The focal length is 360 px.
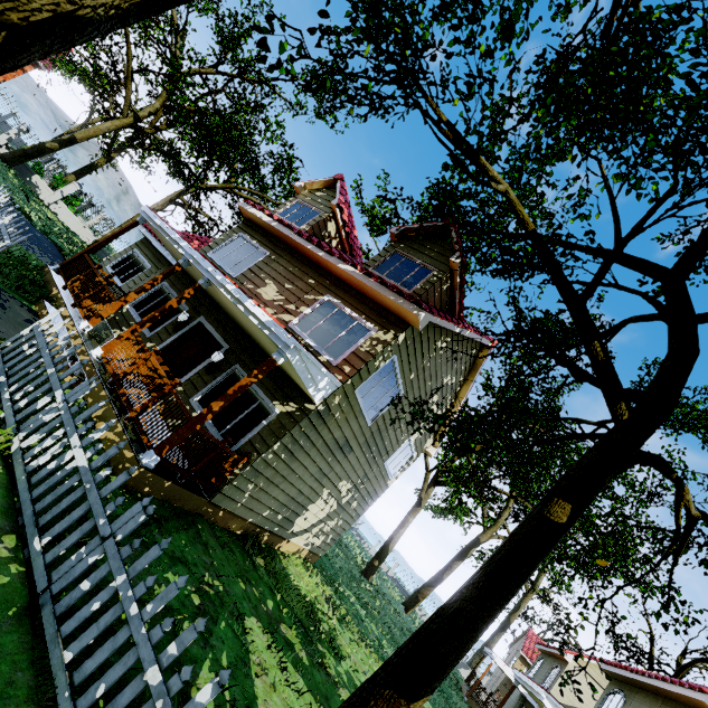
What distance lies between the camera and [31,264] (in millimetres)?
9630

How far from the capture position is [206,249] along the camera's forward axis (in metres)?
12.3

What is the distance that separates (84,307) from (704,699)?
19.4 m

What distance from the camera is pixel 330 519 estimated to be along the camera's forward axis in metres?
11.9

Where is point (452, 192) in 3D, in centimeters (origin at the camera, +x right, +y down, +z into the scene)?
(336, -551, 1225)

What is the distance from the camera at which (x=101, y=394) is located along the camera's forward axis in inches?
256

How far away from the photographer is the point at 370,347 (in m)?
8.38

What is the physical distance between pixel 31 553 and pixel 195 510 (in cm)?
389

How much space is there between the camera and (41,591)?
3.00 m

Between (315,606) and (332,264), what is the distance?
916cm

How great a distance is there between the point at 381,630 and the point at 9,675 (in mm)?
16349

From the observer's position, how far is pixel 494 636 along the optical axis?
43177 mm

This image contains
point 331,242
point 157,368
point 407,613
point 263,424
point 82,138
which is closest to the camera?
point 157,368

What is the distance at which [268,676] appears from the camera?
4982 mm

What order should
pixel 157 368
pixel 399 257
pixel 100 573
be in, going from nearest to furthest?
pixel 100 573
pixel 157 368
pixel 399 257

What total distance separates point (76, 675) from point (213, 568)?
11.7ft

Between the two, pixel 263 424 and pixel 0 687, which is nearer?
pixel 0 687

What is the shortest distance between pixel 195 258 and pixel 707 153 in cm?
892

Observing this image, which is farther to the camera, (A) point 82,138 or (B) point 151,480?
(A) point 82,138

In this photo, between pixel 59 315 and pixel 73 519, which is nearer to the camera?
pixel 73 519

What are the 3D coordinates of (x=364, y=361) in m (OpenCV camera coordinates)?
(0.23, 0.18, 8.19)

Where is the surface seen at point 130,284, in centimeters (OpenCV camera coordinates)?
(-852, -264, 1364)

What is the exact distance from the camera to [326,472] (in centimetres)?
973
